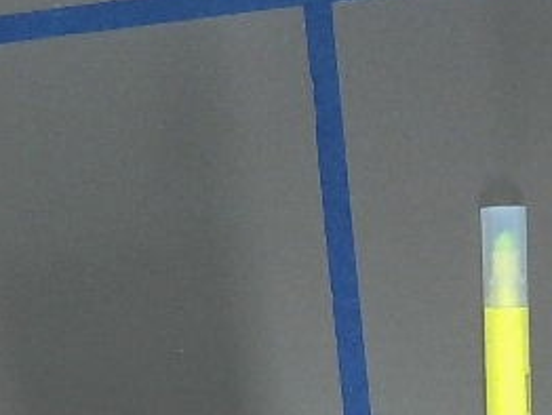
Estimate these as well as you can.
Prompt: Give me the depth of point x=169, y=28.
Response: Approximately 0.362m.

Prompt: Where along the depth axis is point x=127, y=199, counting from the camera?
Response: Approximately 0.362m.

Prompt: How far away from the viewer does point x=447, y=291 sit?
Response: Approximately 0.346m.

Prompt: need distance point x=192, y=28 to point x=302, y=405
Response: Approximately 0.142m.

Prompt: What's the camera depth reading for point x=95, y=11?
Response: Approximately 0.365m.

